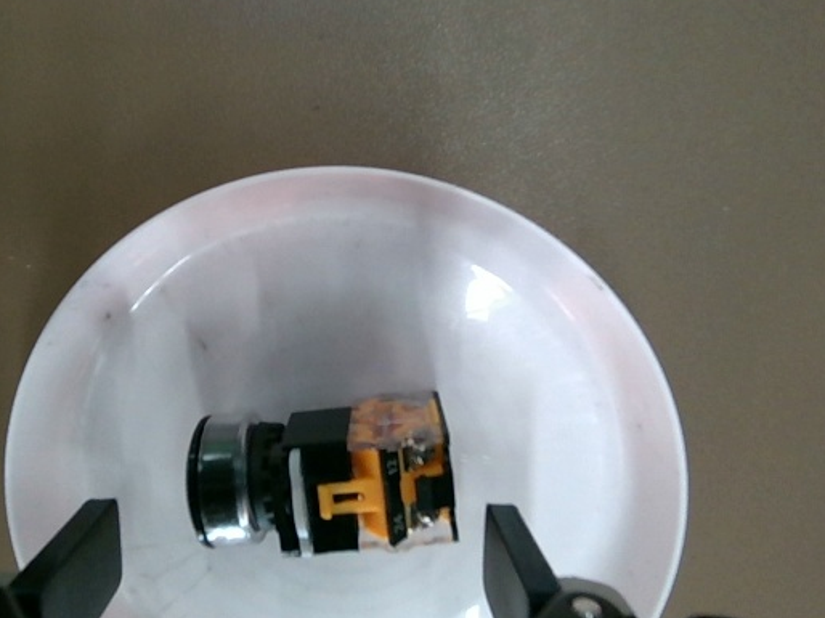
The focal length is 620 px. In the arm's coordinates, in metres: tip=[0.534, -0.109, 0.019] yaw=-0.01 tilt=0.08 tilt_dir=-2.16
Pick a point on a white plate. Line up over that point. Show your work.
White plate: pixel (278, 294)
Where the gripper would land: (308, 519)
Gap right in the picture ≈ -0.009 m
Gap up in the picture ≈ 0.057 m
Picture right, in the arm's axes = (cos(yaw), sin(yaw)) = (cos(-0.01), sin(-0.01)) = (1.000, -0.010)
Picture up, in the arm's axes = (-sin(yaw), cos(yaw)) = (0.010, 1.000)
Move = gap right × picture right + gap up × picture up = -0.009 × (1.000, -0.010) + 0.057 × (0.010, 1.000) = (-0.008, 0.057) m
Target = tip + move = (0.534, -0.109) + (-0.008, 0.057) = (0.526, -0.052) m
Length of the move = √((-0.008)² + 0.057²) = 0.058 m
Lined up before moving (within 0.02 m)? 0.058 ≥ 0.02, so no
